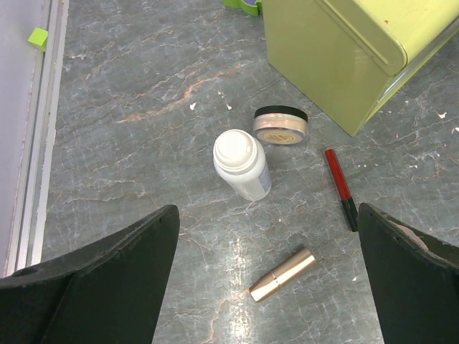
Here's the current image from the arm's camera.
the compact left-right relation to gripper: Right.
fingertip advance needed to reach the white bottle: 75 millimetres.
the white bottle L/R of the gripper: Left.
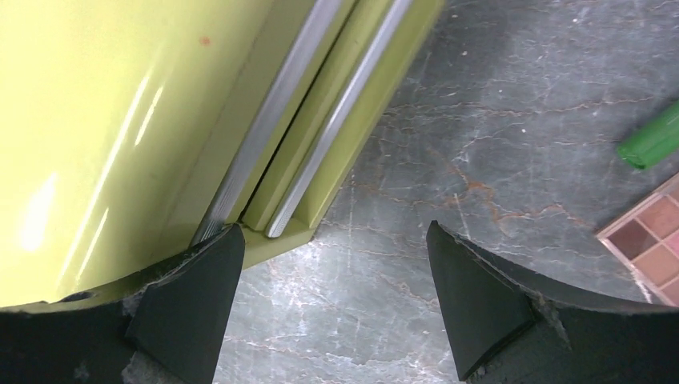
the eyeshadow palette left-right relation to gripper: Right.
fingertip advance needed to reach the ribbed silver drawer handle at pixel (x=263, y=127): 13 millimetres.
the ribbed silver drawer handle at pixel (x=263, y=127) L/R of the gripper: Left.
